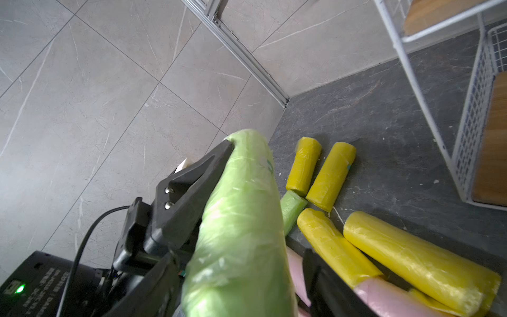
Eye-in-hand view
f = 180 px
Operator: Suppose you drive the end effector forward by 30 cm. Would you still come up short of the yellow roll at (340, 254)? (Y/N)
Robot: N
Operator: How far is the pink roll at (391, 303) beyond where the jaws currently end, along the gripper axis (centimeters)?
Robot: The pink roll at (391, 303) is 4.8 cm ahead.
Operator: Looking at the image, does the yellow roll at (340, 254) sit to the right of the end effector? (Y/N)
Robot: Y
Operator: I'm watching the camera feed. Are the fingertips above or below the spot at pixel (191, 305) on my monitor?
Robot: In the image, the fingertips are above the spot at pixel (191, 305).
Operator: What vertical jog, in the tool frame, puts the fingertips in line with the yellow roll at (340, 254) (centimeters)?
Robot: Go 15.1 cm down.
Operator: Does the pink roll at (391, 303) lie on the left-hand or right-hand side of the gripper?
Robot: Confirmed: right.
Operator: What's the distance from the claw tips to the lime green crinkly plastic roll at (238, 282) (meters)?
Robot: 0.018 m.
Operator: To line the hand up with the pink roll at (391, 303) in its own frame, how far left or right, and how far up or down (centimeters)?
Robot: Move the gripper 16.3 cm right and 13.3 cm down.
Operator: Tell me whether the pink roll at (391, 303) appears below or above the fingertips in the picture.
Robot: The pink roll at (391, 303) appears below the fingertips in the picture.
